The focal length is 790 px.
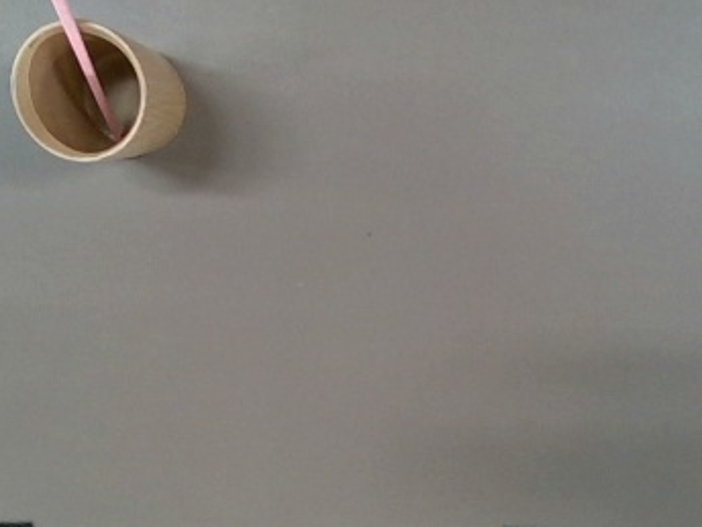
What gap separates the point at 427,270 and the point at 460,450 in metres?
0.15

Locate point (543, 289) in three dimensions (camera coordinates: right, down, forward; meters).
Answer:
(0.147, 0.019, 0.609)

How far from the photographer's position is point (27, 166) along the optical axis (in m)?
0.59

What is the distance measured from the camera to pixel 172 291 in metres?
0.60

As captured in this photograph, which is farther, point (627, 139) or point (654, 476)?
point (654, 476)

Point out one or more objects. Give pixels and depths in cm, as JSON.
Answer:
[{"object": "brown cup", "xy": [158, 103], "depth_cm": 49.4}]

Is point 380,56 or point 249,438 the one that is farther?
point 249,438

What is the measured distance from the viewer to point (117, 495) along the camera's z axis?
63.2 centimetres

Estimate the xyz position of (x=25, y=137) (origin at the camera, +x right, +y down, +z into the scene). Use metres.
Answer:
(-0.245, -0.094, 0.585)

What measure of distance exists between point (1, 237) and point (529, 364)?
41.9 cm

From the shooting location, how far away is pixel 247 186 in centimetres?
59.3

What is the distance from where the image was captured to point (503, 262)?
23.82 inches

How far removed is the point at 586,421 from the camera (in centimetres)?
62.7

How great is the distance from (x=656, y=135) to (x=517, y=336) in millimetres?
182

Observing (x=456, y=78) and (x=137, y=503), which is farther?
(x=137, y=503)

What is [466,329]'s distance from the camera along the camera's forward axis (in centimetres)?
61.4

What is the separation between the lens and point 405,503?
0.64m

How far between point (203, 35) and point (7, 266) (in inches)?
9.14
